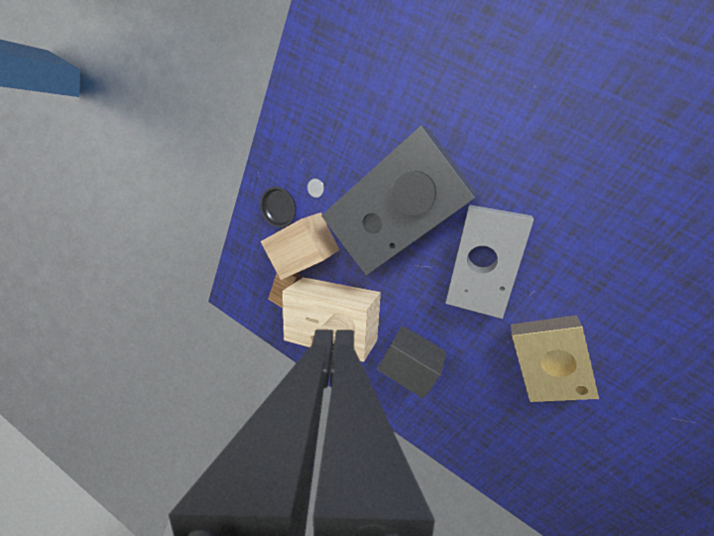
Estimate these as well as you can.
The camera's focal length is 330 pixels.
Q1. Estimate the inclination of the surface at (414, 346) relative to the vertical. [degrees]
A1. 0°.

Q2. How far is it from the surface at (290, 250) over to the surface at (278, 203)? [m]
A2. 0.087 meters.

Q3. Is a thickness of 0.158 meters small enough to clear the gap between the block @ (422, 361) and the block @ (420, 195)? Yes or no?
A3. No.

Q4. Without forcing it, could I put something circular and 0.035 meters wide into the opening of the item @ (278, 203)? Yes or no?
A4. Yes.

